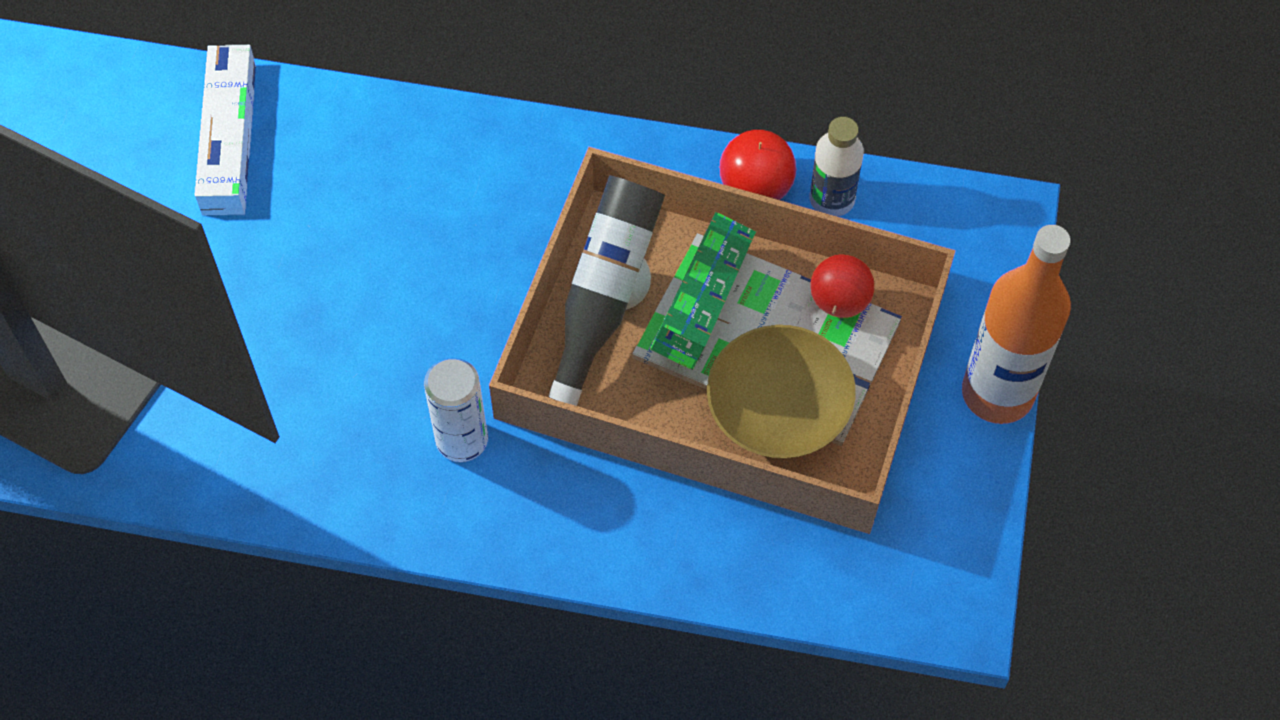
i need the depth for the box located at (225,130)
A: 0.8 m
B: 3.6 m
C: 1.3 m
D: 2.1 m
D
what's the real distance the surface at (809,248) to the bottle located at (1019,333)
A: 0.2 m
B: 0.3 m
B
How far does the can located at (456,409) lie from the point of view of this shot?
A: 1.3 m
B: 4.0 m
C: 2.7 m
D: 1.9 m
D
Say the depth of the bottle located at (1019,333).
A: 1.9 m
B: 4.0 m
A
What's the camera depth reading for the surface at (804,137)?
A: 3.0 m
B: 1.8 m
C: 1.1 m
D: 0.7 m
A
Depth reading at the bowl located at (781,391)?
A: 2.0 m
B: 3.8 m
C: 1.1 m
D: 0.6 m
A
